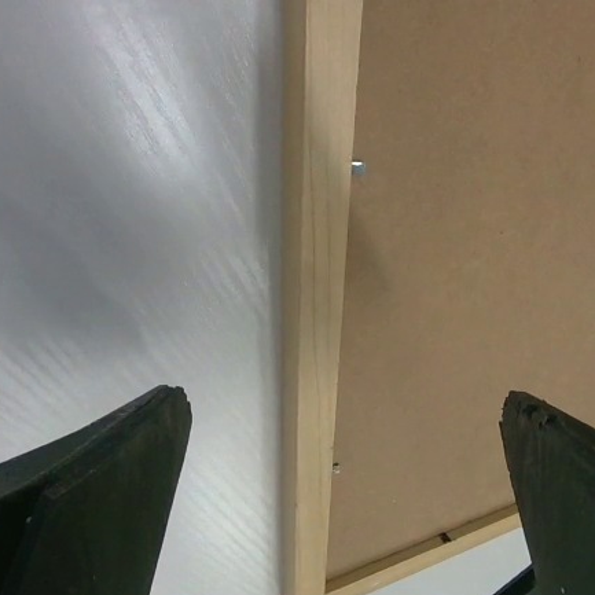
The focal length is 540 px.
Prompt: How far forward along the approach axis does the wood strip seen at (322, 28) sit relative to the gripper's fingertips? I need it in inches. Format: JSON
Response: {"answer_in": 2.5}

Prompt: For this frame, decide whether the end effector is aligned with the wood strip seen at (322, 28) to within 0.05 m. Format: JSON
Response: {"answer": false}

